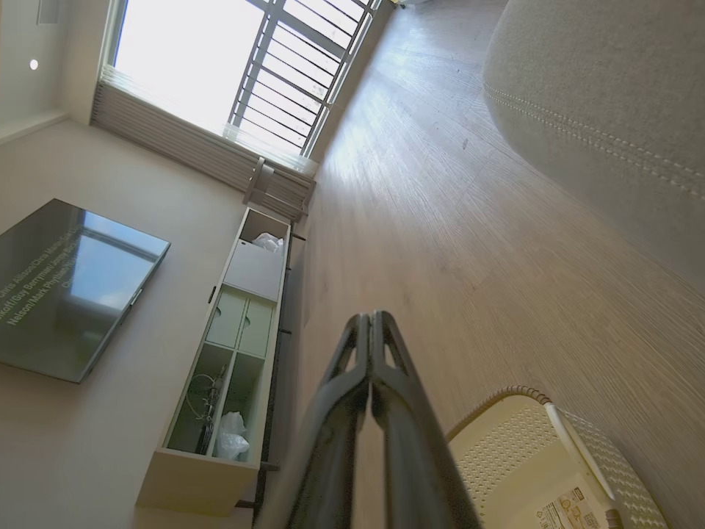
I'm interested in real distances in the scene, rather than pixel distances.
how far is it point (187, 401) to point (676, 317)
5.4 ft
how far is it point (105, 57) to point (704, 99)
12.9 ft
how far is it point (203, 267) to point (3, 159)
4.9 ft
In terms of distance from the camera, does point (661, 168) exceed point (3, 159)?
no
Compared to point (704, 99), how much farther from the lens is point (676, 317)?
It's 0.9 ft deeper.
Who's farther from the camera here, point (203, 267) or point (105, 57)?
Point (105, 57).
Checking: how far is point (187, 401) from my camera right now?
About 5.1 ft from the camera.
